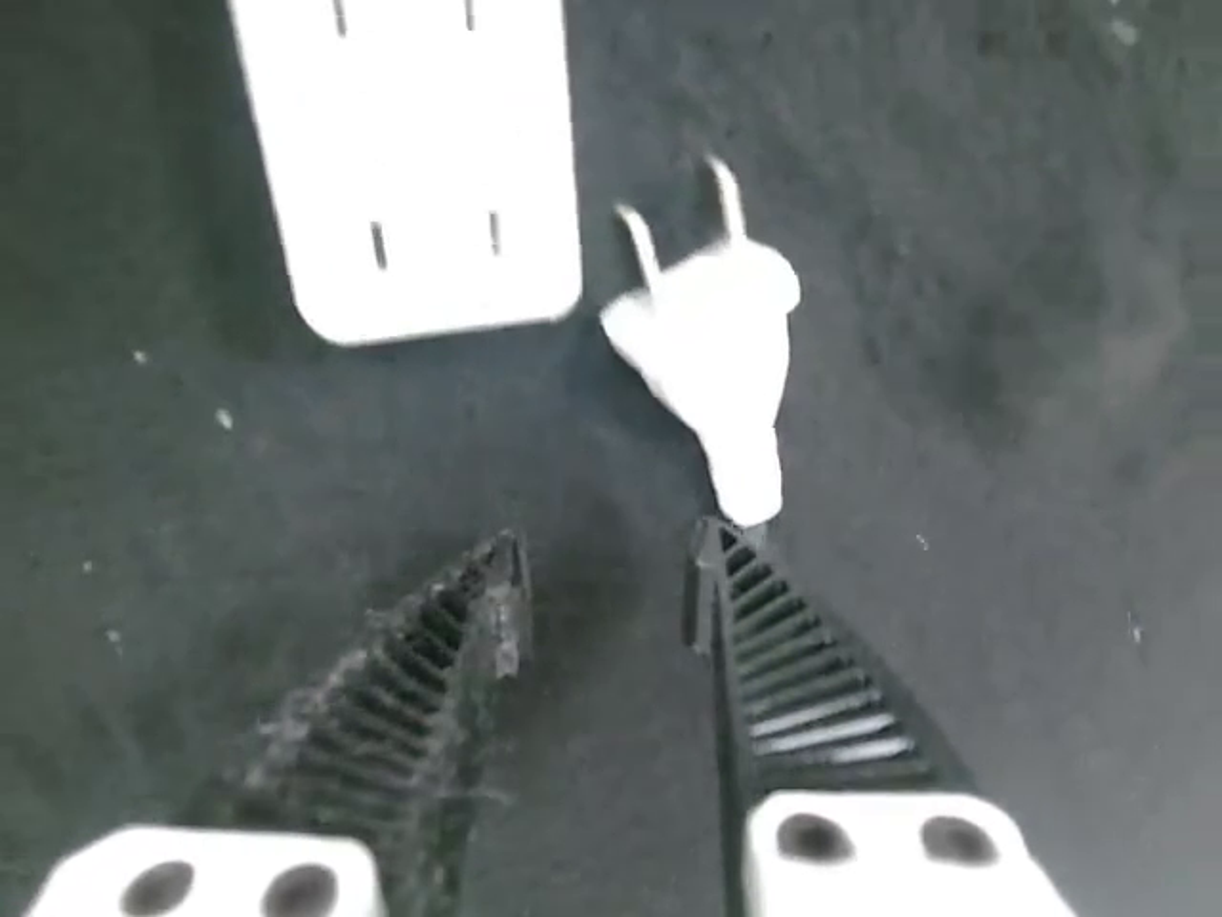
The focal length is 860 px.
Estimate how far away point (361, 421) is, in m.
0.114
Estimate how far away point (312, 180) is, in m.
0.084
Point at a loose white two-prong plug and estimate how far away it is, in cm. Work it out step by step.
Location: (716, 344)
Edge pixels: (649, 391), (801, 294)
Size in the image = sqrt((801 - 649)^2 + (391 - 294)^2) = 180 px
Real size: about 2.7 cm
Distance from the camera = focal length * real size / size in the image = 860 * 2.7 / 180 = 12.9 cm
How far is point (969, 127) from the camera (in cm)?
12.5
